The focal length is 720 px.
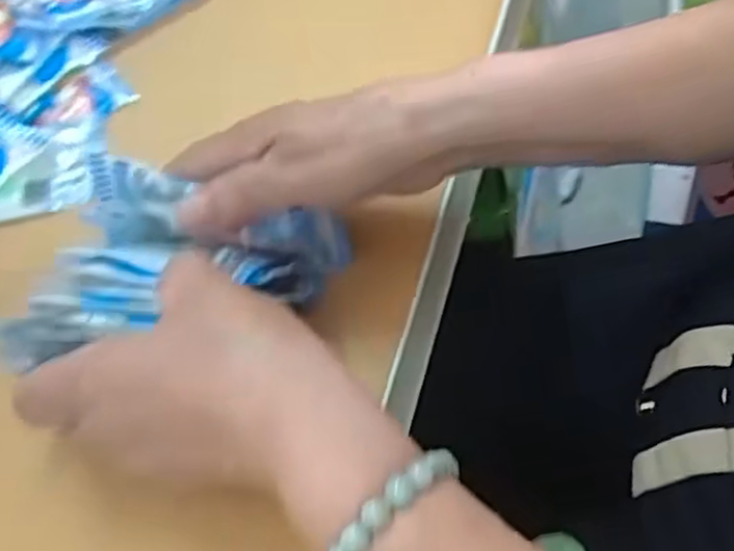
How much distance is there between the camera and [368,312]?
1.300 feet

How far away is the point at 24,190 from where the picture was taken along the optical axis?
459 mm

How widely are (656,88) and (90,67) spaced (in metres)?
0.356

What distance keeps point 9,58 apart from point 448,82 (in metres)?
0.309

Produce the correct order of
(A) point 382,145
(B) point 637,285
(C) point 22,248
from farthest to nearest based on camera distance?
(B) point 637,285
(C) point 22,248
(A) point 382,145

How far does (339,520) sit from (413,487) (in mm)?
26

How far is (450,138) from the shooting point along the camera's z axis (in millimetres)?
317

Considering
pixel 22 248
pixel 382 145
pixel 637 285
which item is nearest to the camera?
pixel 382 145

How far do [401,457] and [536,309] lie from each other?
0.302 metres

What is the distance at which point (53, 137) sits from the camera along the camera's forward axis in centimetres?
47.0

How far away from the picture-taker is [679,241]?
0.509 meters

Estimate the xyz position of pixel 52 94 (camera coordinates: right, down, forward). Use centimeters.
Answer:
(-18.8, -11.5, 49.3)

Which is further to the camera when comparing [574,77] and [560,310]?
[560,310]

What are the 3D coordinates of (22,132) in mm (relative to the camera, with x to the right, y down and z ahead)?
(-197, -87, 476)

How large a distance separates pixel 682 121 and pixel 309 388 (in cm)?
23.1

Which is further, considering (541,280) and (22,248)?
(541,280)

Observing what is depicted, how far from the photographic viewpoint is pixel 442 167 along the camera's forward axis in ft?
1.086

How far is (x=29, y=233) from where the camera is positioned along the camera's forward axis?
448mm

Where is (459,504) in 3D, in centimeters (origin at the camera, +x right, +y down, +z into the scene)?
(3.2, 7.5, 24.2)

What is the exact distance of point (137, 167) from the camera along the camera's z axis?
1.156 feet

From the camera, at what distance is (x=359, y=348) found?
15.55 inches

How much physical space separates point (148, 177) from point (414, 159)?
4.81 inches

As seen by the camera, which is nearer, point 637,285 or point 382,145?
point 382,145
